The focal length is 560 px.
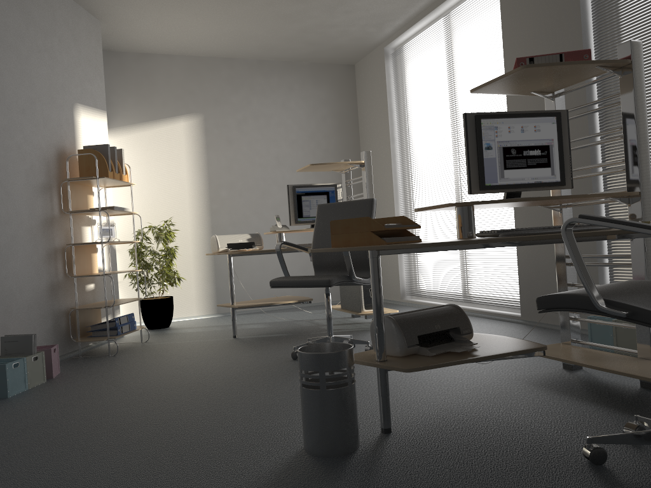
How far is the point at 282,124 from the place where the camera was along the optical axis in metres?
6.80

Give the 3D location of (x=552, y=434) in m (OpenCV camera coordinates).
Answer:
(0.83, 0.70, 2.06)

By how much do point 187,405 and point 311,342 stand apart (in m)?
1.17

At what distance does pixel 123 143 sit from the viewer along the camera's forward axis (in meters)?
6.14

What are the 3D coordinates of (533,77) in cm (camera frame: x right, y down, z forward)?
(97, -77, 263)

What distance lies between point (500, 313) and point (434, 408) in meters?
2.57

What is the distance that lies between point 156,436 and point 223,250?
2.67 metres

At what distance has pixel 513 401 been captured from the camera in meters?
2.48

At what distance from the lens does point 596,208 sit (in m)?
3.82

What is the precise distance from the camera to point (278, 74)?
680cm

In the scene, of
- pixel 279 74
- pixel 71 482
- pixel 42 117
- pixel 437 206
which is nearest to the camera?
pixel 71 482

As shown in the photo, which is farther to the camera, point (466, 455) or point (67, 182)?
point (67, 182)

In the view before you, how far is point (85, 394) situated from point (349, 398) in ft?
6.02

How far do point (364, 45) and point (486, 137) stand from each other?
4287mm

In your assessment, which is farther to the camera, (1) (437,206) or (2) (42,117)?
(2) (42,117)

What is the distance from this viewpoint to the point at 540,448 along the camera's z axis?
1.94 meters

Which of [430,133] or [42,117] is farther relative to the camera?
[430,133]

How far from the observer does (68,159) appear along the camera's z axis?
4626 millimetres

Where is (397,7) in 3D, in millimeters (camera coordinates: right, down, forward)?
(695, -2296, 5482)

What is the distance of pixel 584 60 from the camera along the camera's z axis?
246 centimetres

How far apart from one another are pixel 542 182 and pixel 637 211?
1.38ft

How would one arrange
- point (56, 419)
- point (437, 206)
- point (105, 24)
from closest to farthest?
point (437, 206), point (56, 419), point (105, 24)

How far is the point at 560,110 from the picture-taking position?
2.66 meters
